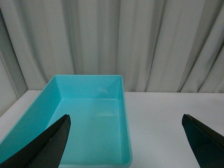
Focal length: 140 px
- Need to align with the turquoise bin seen at [89, 118]: what's my horizontal and vertical correction?
[A] left 0.08 metres; down 0.24 metres
[B] right 0.08 metres; up 0.24 metres
[C] left 0.08 metres; up 0.24 metres
[D] right 0.08 metres; down 0.24 metres
- A
- how far forward must the claw go to be level with the turquoise bin seen at [89, 118]
[A] 0.26 metres
[B] 1.15 metres
[C] 0.54 metres
[D] 2.43 metres
- A
